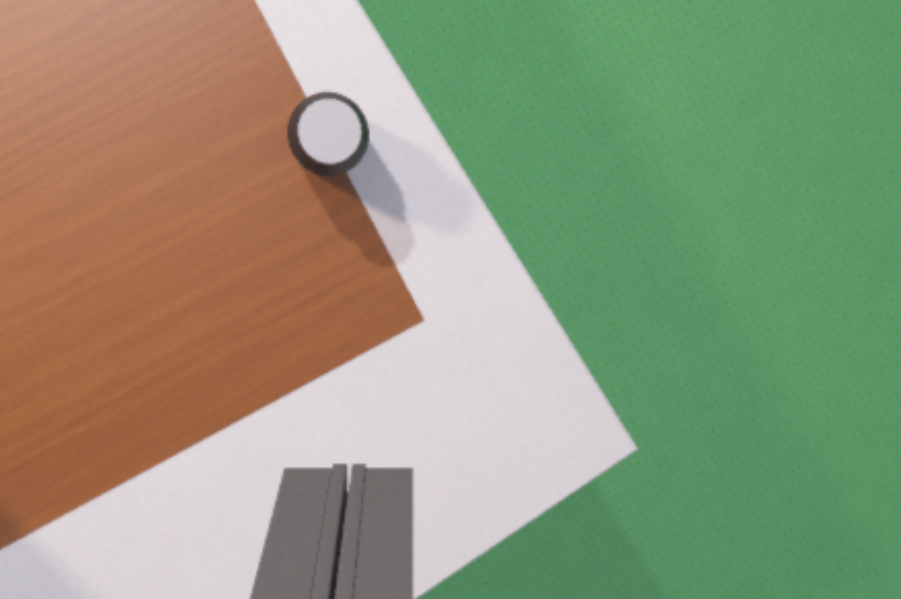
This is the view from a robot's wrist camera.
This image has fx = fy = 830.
(1) For alignment with the bottle seen at [329, 134], is a left correction of the hand required? Format: JSON
Solution: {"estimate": true}
(2) Is the surface at [35, 327] on the left or right of the gripper as seen in the photo? Format: JSON
Solution: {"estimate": "left"}
(3) What lateral offset separates the surface at [99, 220] from the gripper's fingertips, in cm? Format: JSON Positive means right.
Solution: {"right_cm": -17.1}
(4) Does the end effector need a leftward or rightward shift to align with the surface at [7, 167]? Format: JSON
Solution: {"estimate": "left"}
